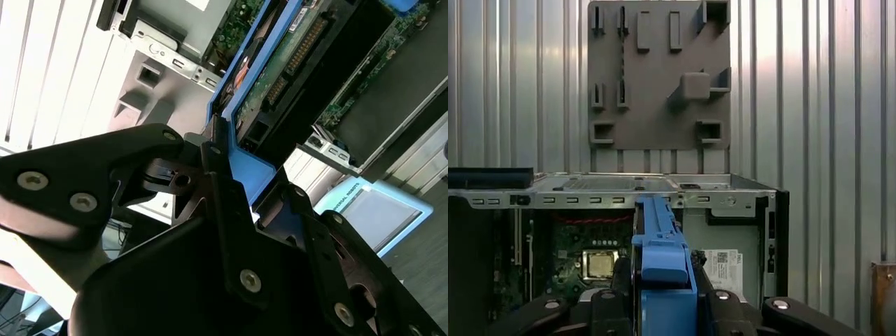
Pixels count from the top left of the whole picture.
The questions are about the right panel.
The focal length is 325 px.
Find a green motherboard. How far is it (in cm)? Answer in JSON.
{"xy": [591, 258], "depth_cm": 46.0}
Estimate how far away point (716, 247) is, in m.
0.325
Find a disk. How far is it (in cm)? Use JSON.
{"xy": [659, 250], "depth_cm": 13.8}
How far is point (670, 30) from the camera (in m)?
0.462
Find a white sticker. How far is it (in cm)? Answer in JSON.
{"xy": [725, 266], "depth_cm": 32.5}
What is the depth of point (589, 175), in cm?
45.7
